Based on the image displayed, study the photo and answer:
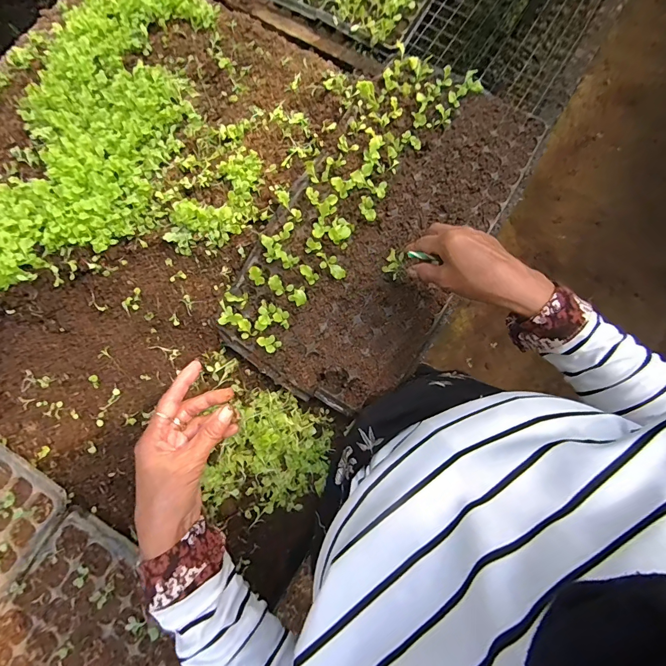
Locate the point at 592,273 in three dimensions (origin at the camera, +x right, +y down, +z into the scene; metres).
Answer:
(1.115, -0.258, 1.575)

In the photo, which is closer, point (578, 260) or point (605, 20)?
point (605, 20)

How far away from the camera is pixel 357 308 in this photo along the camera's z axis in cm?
48.9

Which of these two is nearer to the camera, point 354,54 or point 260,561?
point 260,561

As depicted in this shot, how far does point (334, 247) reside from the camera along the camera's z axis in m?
0.500

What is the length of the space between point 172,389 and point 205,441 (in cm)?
6.0

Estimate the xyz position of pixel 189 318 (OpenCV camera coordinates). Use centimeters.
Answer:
(-19.6, -1.9, 49.8)

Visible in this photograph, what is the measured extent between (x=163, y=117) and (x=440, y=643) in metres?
0.684

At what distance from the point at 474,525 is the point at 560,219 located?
5.816ft

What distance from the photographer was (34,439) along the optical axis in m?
0.464

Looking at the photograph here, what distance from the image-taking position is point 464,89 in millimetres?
574

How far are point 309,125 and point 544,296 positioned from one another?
44.5 cm

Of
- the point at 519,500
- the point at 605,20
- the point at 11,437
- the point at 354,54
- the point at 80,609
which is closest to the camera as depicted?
the point at 519,500

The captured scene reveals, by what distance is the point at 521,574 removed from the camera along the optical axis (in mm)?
181

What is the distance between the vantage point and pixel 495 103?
1.914 feet

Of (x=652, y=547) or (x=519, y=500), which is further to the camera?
(x=519, y=500)

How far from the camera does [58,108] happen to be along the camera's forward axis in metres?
0.555

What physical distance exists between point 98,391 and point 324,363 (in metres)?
0.307

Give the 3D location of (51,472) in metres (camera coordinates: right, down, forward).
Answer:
(-0.353, 0.175, 0.459)

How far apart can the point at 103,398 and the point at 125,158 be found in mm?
348

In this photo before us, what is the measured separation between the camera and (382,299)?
49.3 cm

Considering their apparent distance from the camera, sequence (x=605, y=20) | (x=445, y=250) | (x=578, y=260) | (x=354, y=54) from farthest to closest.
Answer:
(x=578, y=260), (x=605, y=20), (x=354, y=54), (x=445, y=250)

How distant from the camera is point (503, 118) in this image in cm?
57.4
